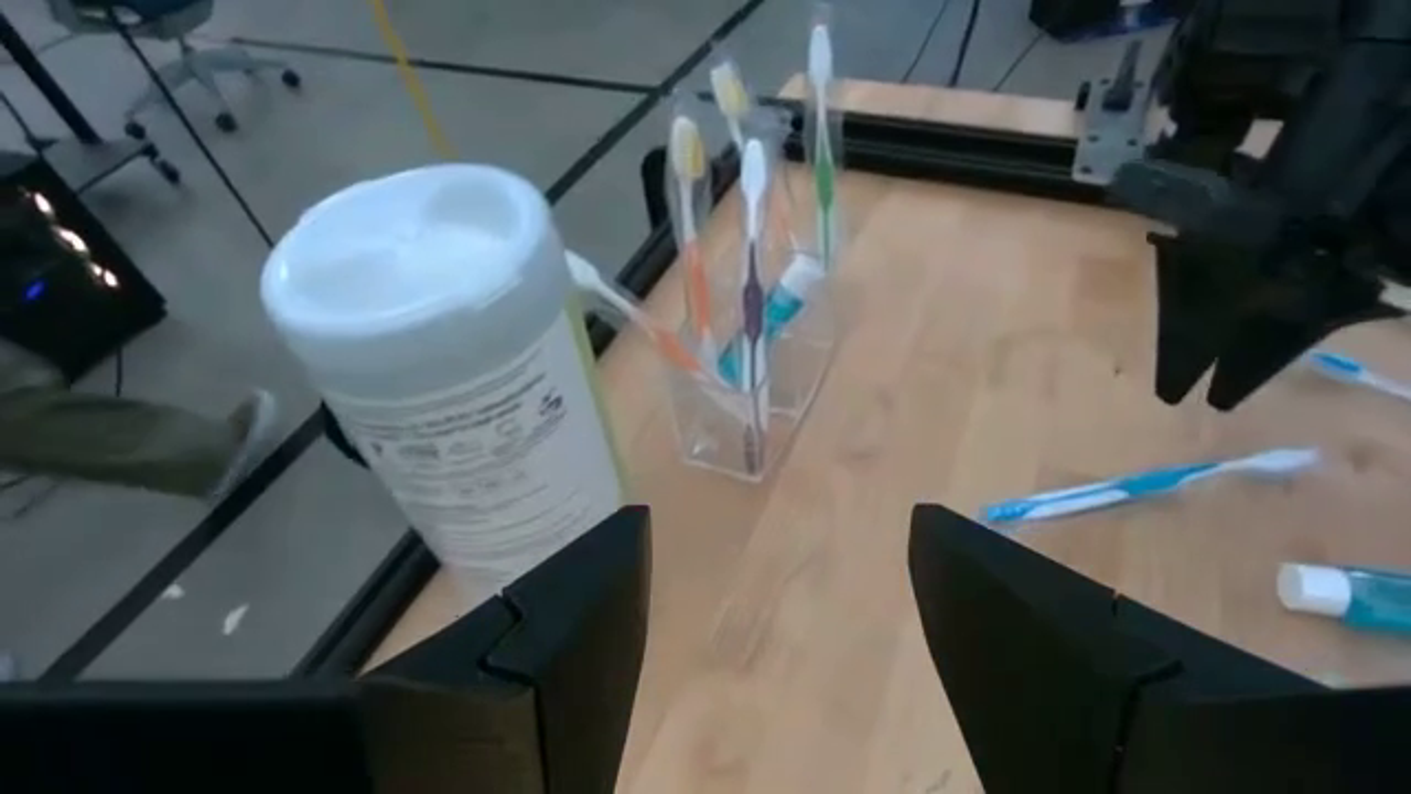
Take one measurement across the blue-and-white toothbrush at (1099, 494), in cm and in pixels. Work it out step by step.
True size: about 19.5 cm
Endpoints: (981, 515), (1318, 456)
Size in pixels = sqrt((1318 - 981)^2 + (515 - 456)^2) = 342 px
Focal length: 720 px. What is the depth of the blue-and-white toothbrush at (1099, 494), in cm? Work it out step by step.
Distance = focal length * true size / size in pixels = 720 * 19.5 / 342 = 41.1 cm
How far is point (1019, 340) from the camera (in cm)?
48.6
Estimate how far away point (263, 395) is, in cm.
177.6
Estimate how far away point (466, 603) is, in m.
0.392
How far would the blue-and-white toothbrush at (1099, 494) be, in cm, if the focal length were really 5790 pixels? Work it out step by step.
Distance = focal length * true size / size in pixels = 5790 * 19.5 / 342 = 330.1 cm
